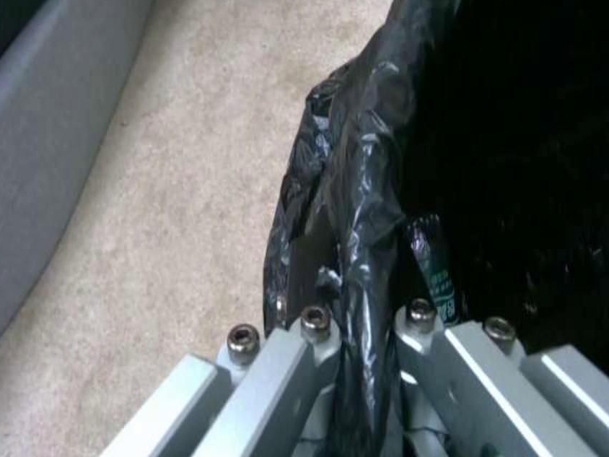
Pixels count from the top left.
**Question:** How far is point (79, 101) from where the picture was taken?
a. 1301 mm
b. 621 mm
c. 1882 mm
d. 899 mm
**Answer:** b

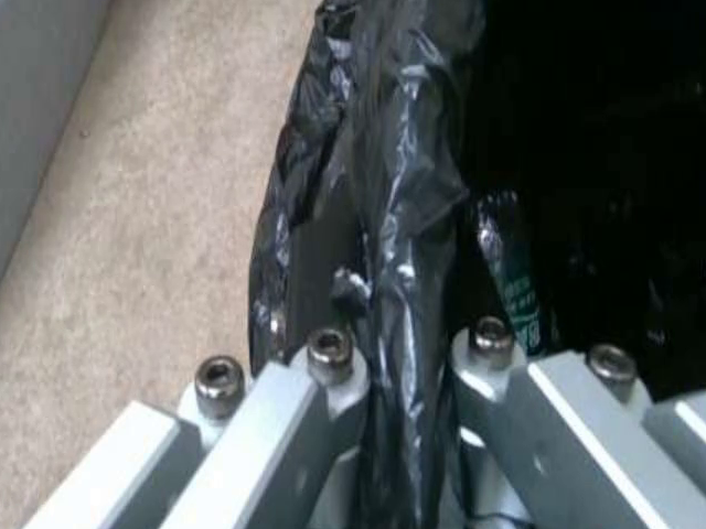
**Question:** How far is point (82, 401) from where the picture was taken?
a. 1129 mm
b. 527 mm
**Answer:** b

